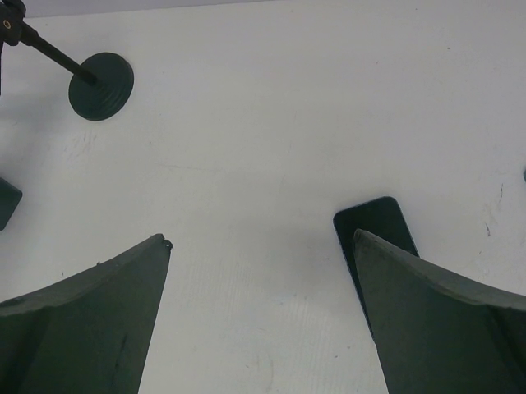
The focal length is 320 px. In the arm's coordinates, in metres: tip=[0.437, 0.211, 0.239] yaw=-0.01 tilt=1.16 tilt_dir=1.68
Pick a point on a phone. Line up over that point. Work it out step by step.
Phone: at (379, 217)
Spot straight below the gripper: (319, 265)
Offset right in the image ≈ 0.068 m
Offset up in the image ≈ 0.050 m
Image right, in the arm's axes = (cos(yaw), sin(yaw)) = (cos(-0.01), sin(-0.01)) = (1.000, -0.010)
Image up, in the arm's axes = (-sin(yaw), cos(yaw)) = (0.010, 1.000)
Move = offset right × image right + offset up × image up = 0.068 × (1.000, -0.010) + 0.050 × (0.010, 1.000) = (0.069, 0.049) m
New position = tip + move = (0.437, 0.211) + (0.069, 0.049) = (0.506, 0.260) m
Distance to move = √(0.069² + 0.049²) = 0.085 m
Lined up before the move (within 0.02 m)? 0.085 ≥ 0.02, so no
